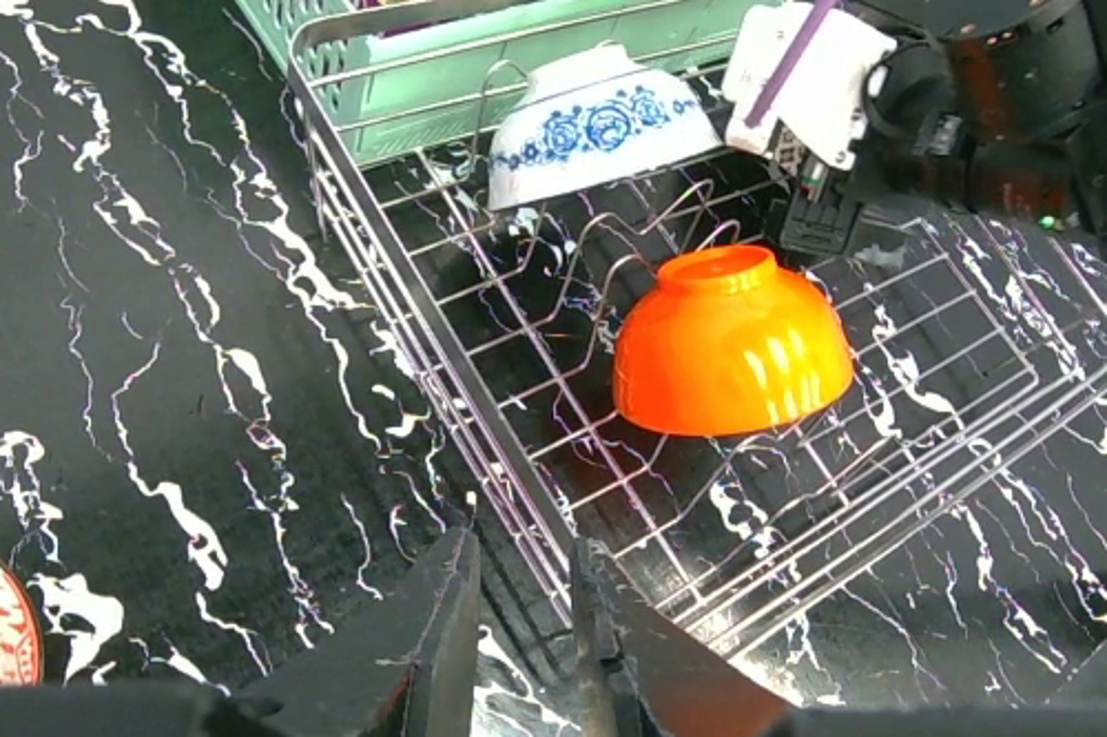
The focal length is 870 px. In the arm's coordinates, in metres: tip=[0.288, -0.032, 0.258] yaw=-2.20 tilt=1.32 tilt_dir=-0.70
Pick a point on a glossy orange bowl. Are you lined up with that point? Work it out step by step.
Glossy orange bowl: pixel (736, 348)
Where the gripper would land if lowered vertically: (360, 729)
Error right in the image: about 0.131 m
Error up in the image: about 0.150 m
Image right, in the arm's axes = (cos(yaw), sin(yaw)) = (cos(-2.20), sin(-2.20)) = (-0.589, -0.808)
Image up, in the arm's axes = (-sin(yaw), cos(yaw)) = (0.808, -0.589)
Move = error right * image right + error up * image up = 0.131 * (-0.589, -0.808) + 0.150 * (0.808, -0.589) = (0.044, -0.194) m
New position = tip + move = (0.288, -0.032) + (0.044, -0.194) = (0.332, -0.226) m
Distance to move = sqrt(0.044^2 + (-0.194)^2) = 0.199 m
Lined up (within 0.02 m)? 0.199 >= 0.02, so no
